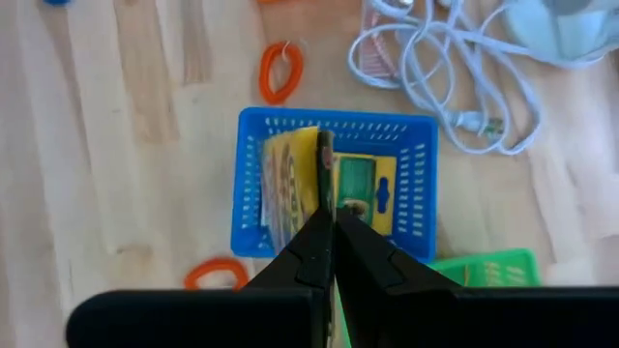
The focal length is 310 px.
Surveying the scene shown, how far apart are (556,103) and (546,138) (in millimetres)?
36

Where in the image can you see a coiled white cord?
(445, 58)

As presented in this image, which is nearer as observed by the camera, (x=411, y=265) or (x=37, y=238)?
(x=411, y=265)

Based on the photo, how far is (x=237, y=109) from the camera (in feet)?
0.98

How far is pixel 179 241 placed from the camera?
0.952 ft

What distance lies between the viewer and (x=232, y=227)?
0.23 m

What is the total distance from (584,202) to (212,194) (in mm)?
351

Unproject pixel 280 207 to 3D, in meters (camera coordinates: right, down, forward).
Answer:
(-0.013, 0.015, 0.142)

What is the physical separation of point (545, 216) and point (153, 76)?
395 mm

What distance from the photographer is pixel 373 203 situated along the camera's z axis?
27.9cm

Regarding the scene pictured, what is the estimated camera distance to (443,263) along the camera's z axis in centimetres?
23.7

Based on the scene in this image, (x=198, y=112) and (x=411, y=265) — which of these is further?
(x=198, y=112)

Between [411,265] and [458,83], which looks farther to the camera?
[458,83]

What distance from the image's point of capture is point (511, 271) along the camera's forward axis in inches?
9.96

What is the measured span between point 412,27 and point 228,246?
9.93 inches

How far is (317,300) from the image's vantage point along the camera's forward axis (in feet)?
0.12

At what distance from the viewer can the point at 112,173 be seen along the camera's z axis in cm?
29.4

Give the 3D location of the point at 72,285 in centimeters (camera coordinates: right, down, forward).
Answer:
(-21.7, 10.3, 28.6)
